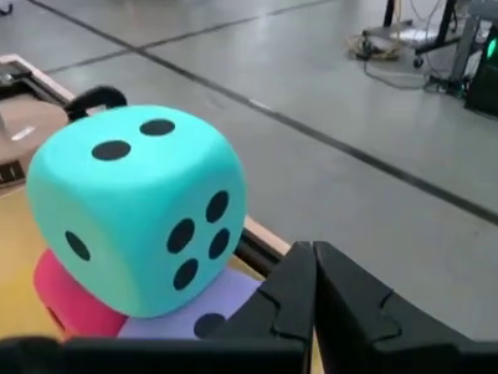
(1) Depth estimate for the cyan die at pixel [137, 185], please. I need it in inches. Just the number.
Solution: 6.5
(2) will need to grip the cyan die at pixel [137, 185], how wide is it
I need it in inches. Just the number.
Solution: 4.1
